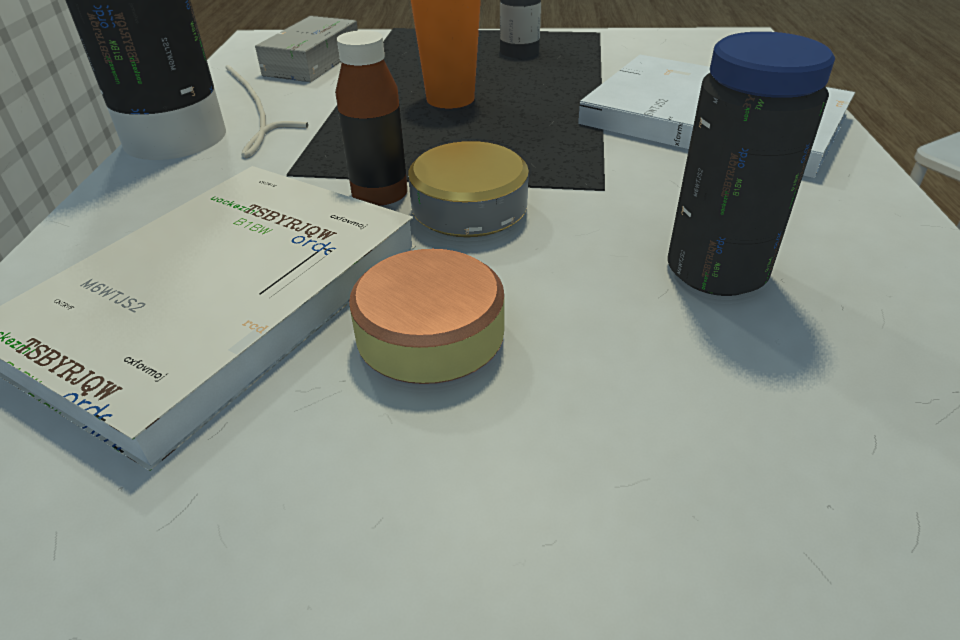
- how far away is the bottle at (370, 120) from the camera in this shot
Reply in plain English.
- Seen from the camera, the bottle at (370, 120) lies at a depth of 17.9 inches.
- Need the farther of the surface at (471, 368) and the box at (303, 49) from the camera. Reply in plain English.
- Checking the surface at (471, 368) against the box at (303, 49), the farther from the camera turns out to be the box at (303, 49).
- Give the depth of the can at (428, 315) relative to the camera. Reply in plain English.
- The can at (428, 315) has a depth from the camera of 13.7 inches.
